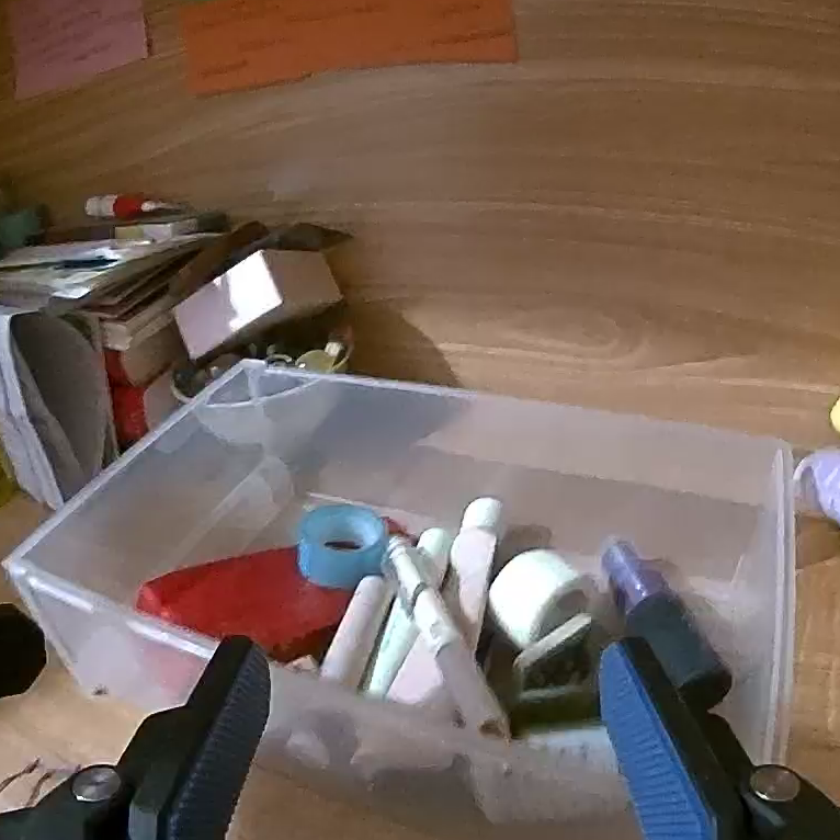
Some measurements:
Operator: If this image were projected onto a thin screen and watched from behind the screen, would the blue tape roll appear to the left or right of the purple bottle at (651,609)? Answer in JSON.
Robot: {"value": "right"}
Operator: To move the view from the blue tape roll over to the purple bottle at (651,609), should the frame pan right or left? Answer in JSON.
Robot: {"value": "right"}
